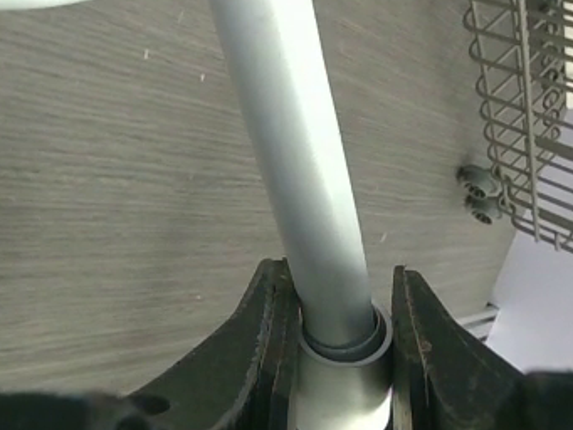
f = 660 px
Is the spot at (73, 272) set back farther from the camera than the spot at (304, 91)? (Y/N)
Y

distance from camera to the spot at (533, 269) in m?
About 0.846 meters from the camera.

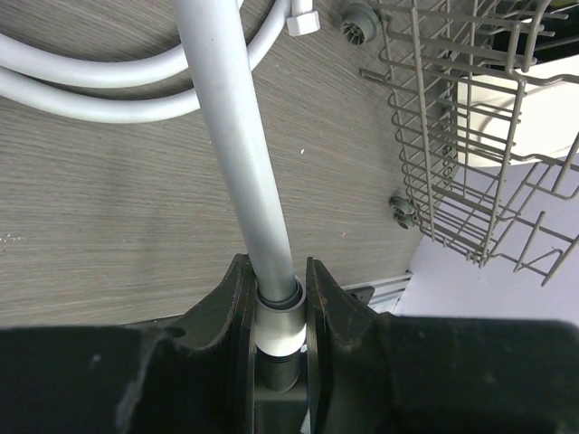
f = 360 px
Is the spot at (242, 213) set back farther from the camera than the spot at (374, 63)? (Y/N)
N

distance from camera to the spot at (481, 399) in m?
About 0.030 meters from the camera.

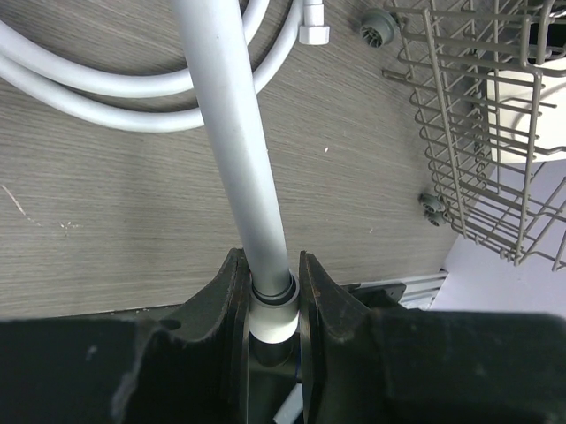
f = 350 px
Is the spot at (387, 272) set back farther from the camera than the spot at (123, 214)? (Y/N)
Y

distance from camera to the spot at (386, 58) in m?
About 0.376 meters from the camera.

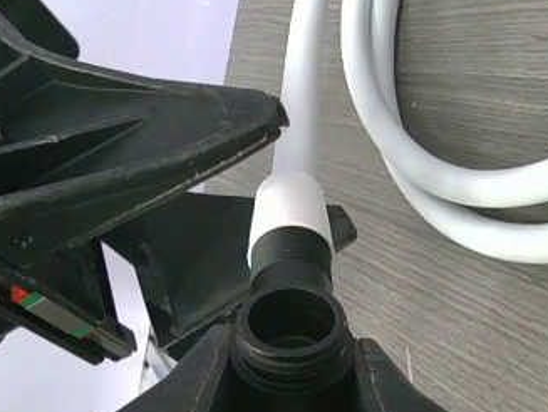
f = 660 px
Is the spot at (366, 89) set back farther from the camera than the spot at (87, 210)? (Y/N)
Y

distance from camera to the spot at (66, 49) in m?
About 0.290 meters from the camera.

